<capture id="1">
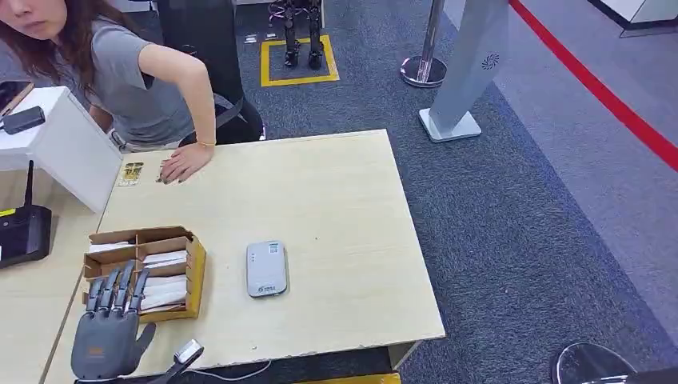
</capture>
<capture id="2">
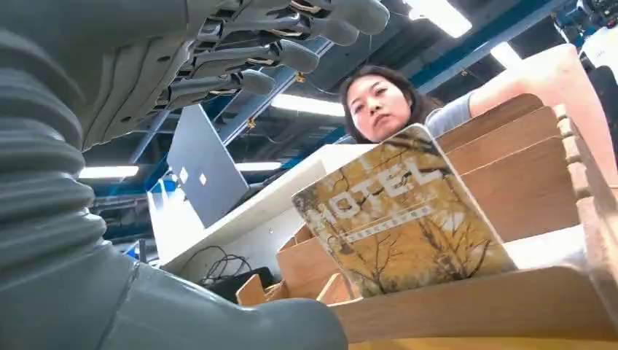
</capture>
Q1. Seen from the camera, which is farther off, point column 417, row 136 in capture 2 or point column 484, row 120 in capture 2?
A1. point column 484, row 120 in capture 2

